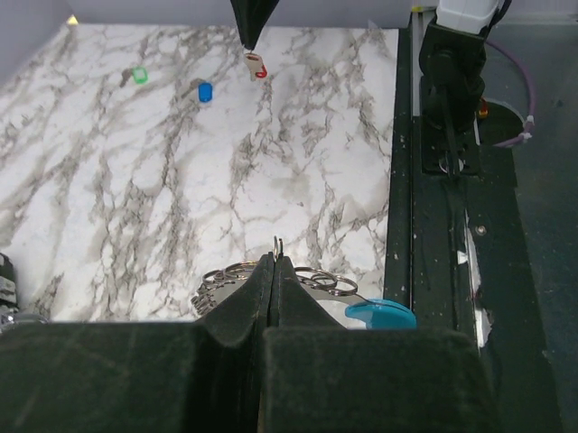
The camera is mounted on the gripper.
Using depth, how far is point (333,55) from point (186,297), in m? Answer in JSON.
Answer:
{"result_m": 0.479}
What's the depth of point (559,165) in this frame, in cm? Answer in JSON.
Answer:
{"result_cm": 44.6}
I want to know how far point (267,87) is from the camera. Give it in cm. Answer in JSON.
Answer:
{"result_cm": 58.6}
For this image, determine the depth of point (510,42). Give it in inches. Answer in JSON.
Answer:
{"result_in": 23.3}
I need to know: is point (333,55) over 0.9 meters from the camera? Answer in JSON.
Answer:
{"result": false}
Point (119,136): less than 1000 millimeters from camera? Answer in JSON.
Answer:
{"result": true}
